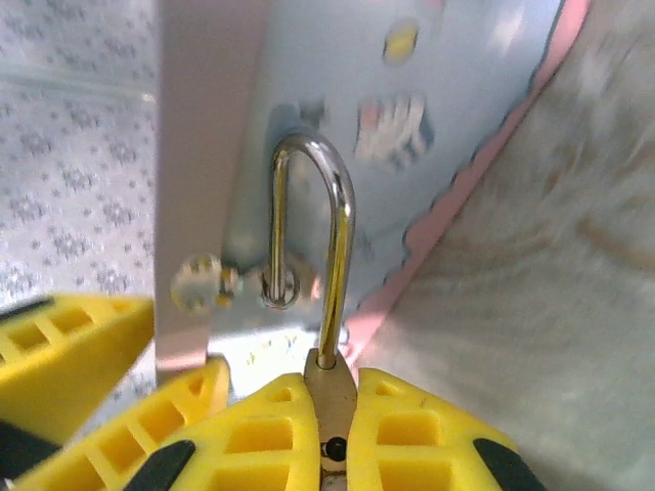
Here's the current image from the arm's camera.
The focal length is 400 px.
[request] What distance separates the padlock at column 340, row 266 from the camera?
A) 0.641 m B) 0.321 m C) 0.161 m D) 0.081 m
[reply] D
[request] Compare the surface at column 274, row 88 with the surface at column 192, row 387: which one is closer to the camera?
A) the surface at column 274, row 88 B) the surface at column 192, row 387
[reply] A
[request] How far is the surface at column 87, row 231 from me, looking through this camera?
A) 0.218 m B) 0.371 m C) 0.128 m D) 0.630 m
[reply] D
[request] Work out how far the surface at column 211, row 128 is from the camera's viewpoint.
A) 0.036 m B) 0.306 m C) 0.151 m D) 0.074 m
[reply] D
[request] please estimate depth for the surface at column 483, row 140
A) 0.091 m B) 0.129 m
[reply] A
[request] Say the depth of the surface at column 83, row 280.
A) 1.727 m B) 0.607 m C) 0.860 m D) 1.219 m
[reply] B
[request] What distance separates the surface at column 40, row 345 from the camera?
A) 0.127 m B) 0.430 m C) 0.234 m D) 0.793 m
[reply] A
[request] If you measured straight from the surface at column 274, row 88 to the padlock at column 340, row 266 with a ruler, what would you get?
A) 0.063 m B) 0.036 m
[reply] B
